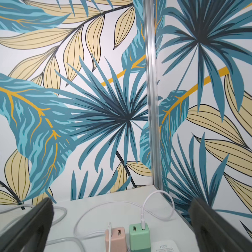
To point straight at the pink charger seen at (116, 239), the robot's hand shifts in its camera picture down.
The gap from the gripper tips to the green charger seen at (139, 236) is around 10 inches.
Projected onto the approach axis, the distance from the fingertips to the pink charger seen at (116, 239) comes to 4 inches.
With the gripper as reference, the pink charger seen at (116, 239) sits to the left.
